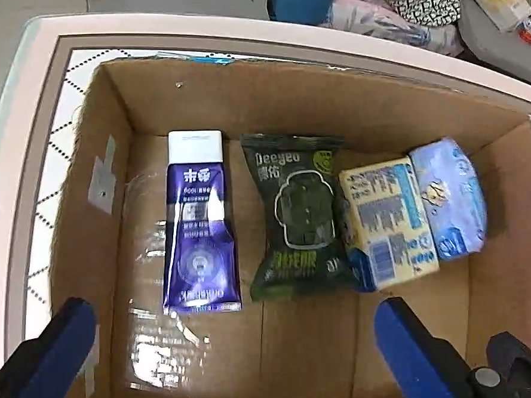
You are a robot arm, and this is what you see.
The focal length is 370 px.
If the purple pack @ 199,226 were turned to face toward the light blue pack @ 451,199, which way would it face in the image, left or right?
Right.
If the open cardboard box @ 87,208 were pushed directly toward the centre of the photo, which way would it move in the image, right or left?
Right.
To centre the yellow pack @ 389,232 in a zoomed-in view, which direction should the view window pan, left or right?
Right.
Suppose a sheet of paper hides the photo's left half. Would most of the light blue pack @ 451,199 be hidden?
No.
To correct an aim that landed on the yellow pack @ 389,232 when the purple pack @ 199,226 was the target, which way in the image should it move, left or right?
Left.
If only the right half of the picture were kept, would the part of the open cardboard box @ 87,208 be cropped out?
Yes.
